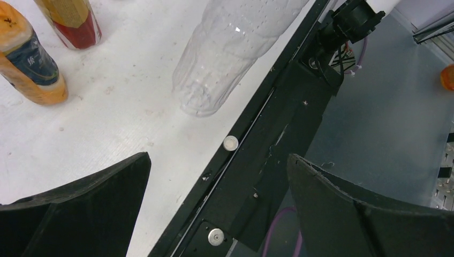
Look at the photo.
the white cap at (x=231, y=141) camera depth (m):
0.463
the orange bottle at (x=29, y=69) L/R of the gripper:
left
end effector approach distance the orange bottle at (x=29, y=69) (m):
0.152
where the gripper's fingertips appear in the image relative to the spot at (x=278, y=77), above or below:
below
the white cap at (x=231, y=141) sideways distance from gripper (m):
0.013 to the right
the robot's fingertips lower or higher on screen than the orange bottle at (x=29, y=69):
lower
